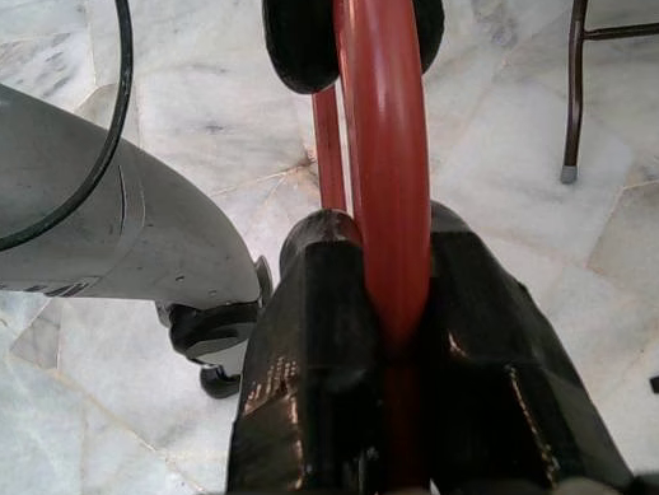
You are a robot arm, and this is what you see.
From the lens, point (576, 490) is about 6.3 cm away.
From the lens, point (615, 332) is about 77.7 cm away.
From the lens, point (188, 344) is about 36.0 cm away.
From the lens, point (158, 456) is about 81.0 cm away.
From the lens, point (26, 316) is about 99.1 cm away.
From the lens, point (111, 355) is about 91.4 cm away.
